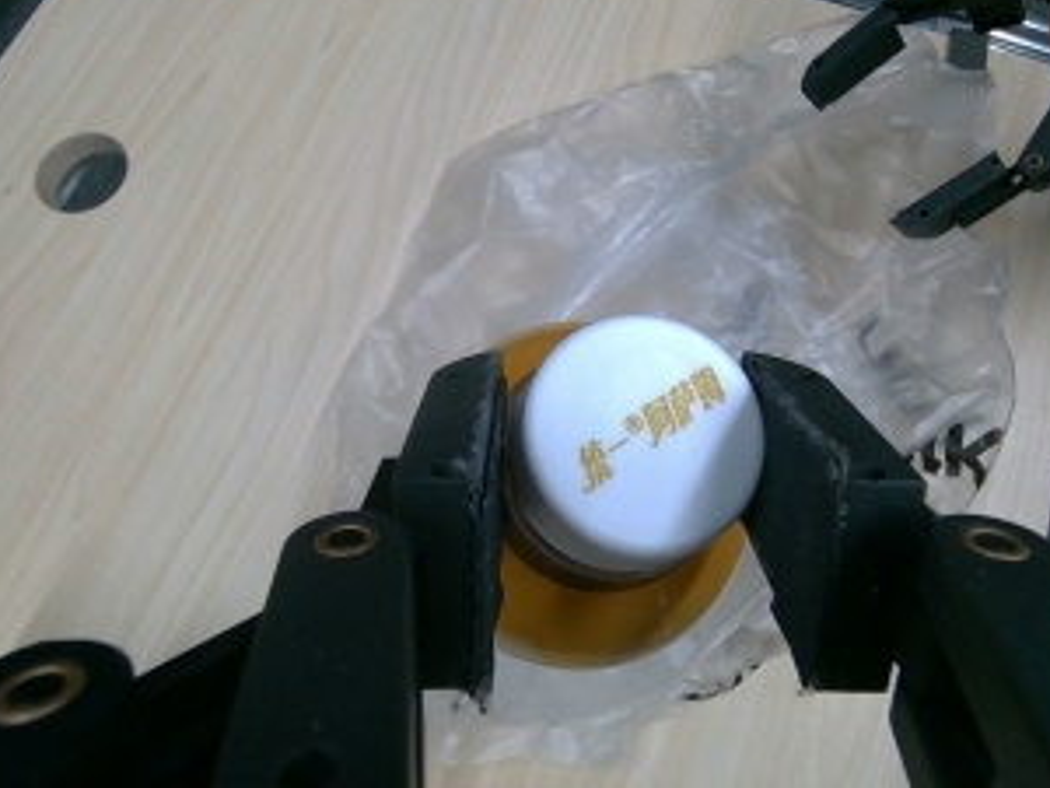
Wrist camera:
- From this photo, how wide is the white cap located at <635, 446>? Use a full sentence.
- For the white cap located at <635, 446>, the width is 0.030m.
- What's the distance from my viewpoint to the white cap located at <635, 446>? Use a full sentence.
- The range from the camera to the white cap located at <635, 446> is 0.090m.
